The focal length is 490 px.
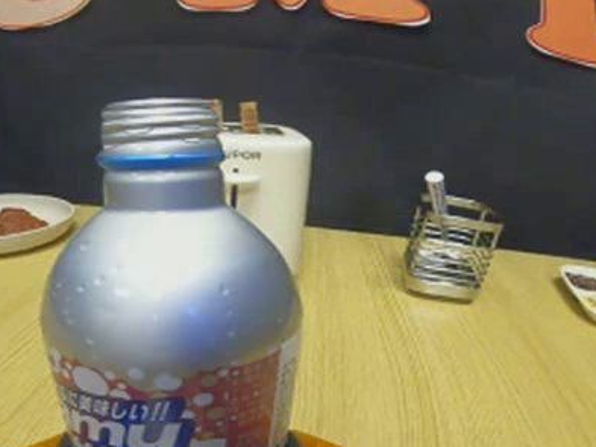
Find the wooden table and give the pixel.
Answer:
(517,420)

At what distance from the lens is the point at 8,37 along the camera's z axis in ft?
2.32

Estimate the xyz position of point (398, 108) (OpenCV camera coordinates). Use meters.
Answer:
(0.158, -0.197, 0.709)

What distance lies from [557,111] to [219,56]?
1.777 feet

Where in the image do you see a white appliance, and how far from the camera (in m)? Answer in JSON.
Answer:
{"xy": [275, 185], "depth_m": 0.475}

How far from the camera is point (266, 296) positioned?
0.365 ft

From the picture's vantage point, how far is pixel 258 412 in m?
0.11

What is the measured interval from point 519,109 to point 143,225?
72.7 cm

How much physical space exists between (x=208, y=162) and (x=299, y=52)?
2.123 ft

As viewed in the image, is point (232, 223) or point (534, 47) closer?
point (232, 223)

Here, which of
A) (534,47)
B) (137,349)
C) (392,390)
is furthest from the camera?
(534,47)

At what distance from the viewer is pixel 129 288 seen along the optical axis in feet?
0.32

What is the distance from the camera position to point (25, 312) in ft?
1.12

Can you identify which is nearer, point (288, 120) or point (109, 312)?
point (109, 312)

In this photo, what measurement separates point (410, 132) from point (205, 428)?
0.68m

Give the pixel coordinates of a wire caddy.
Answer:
[451, 246]

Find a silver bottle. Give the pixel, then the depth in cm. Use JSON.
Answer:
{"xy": [170, 314], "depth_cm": 9.7}

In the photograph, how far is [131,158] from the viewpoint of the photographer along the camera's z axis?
103 mm

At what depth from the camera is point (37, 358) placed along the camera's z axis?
0.28 metres

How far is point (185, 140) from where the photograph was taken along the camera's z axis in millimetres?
108

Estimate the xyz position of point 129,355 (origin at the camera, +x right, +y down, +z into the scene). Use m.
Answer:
(-0.035, 0.032, 0.095)
